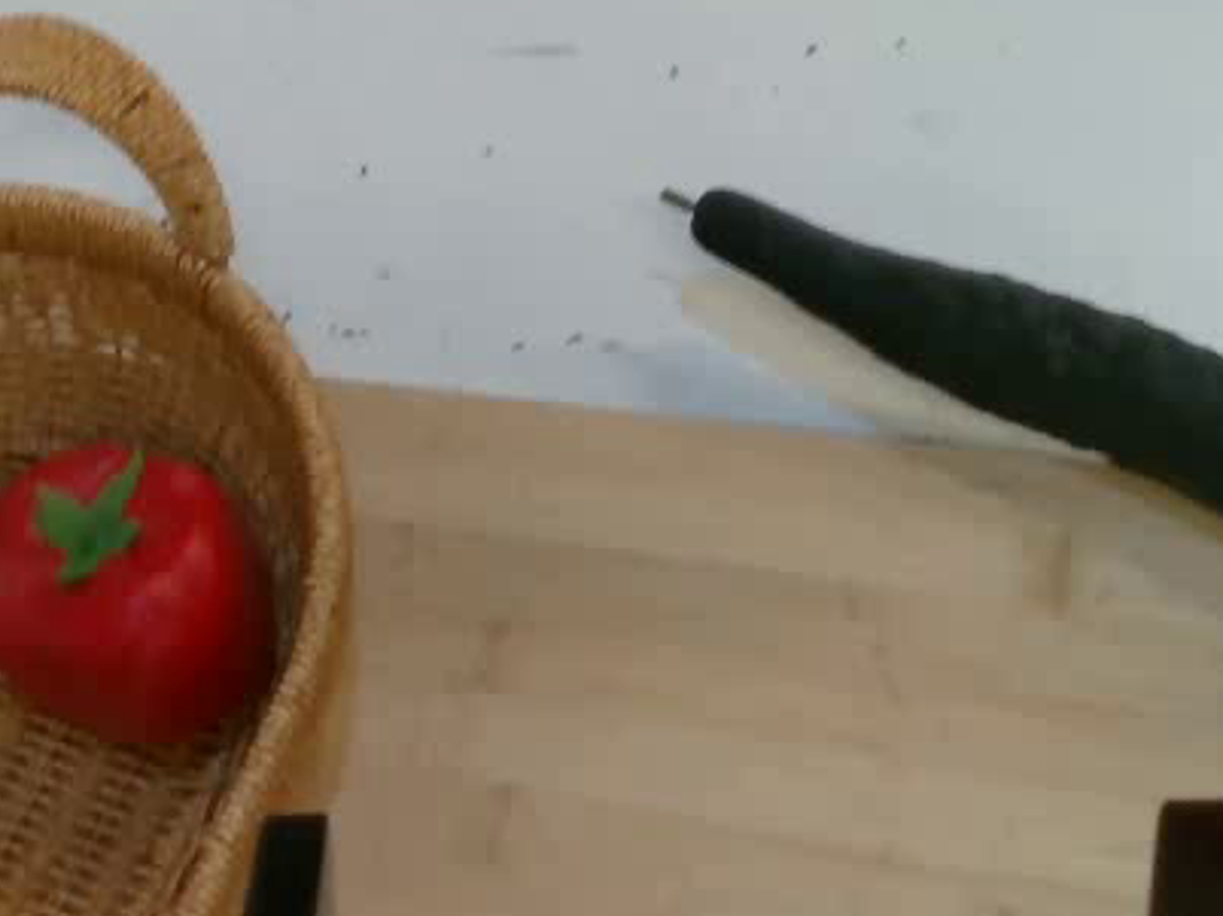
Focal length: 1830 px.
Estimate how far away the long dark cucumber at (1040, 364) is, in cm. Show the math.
Actual span ≈ 3.5 cm
Edge pixels: (1014, 422), (1072, 298)
Apparent span = √((1072 − 1014)² + (422 − 298)²) = 137 px
Distance = focal length × actual span / apparent span = 1830 × 3.5 / 137 = 46.8 cm
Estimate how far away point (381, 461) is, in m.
0.56
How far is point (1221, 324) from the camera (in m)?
0.53
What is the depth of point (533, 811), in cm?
49.4
